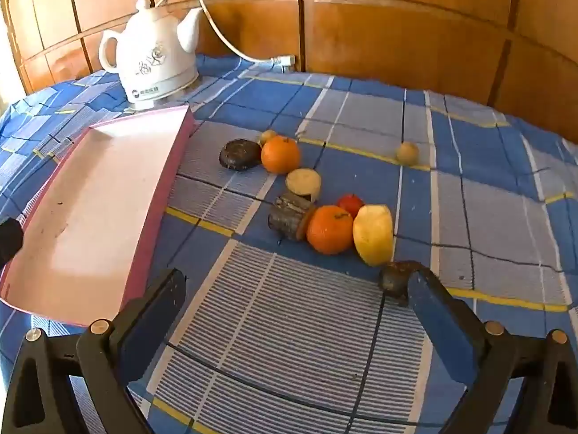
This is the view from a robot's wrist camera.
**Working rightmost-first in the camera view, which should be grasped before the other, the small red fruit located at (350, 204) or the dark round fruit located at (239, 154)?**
The small red fruit.

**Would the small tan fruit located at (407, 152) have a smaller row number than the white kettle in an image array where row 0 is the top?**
No.

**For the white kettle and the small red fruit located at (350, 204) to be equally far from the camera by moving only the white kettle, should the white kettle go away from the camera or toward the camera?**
Toward the camera.

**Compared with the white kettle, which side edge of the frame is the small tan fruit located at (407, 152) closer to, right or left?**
Right.

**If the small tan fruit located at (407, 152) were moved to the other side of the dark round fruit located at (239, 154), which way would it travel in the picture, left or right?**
Left.

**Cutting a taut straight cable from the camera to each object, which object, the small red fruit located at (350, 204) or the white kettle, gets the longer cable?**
The white kettle.

